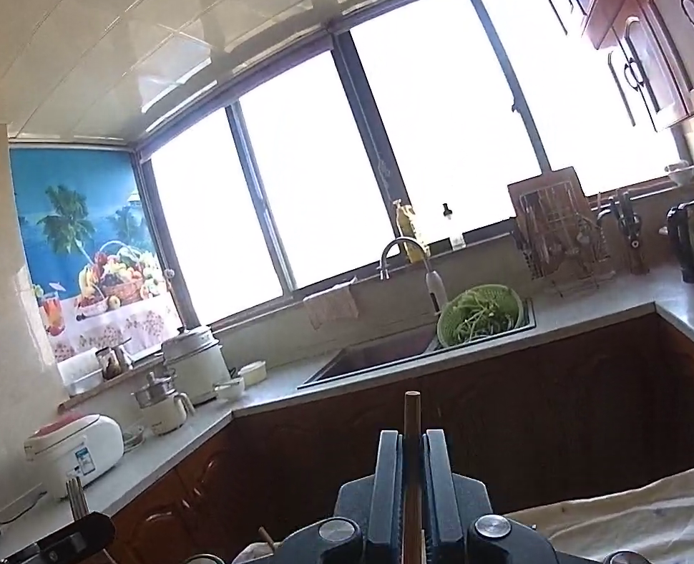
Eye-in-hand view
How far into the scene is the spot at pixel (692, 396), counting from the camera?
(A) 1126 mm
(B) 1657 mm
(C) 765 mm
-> C
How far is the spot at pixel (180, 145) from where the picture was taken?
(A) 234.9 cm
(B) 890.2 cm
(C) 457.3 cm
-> A
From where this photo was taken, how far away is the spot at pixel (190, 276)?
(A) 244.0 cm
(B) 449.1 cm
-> A
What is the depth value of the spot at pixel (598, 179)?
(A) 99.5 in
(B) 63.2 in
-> B
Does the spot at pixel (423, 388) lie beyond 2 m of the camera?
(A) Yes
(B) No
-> B
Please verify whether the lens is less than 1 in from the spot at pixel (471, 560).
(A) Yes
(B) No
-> B
